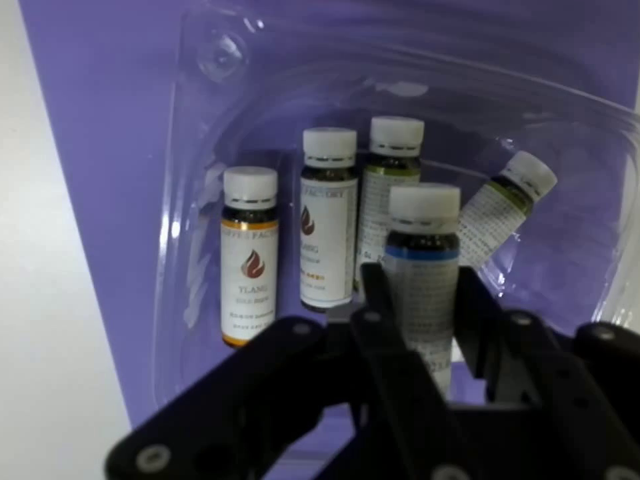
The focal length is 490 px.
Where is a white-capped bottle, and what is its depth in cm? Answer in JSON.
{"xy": [250, 182], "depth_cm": 20.1}
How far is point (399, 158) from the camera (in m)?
0.21
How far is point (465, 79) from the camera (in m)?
0.22
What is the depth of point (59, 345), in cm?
22.5
